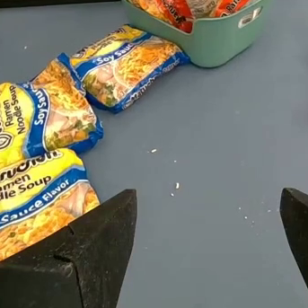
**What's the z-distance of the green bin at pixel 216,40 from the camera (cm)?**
Somewhere near 34.1 cm.

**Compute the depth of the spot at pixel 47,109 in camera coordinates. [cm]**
Maybe 31.6 cm.

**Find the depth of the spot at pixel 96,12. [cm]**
About 49.4 cm from the camera.

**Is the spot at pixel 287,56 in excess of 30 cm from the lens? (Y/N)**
Y

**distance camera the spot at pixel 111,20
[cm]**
Its depth is about 47.5 cm.

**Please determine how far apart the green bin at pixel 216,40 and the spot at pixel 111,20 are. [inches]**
roughly 8.2 in

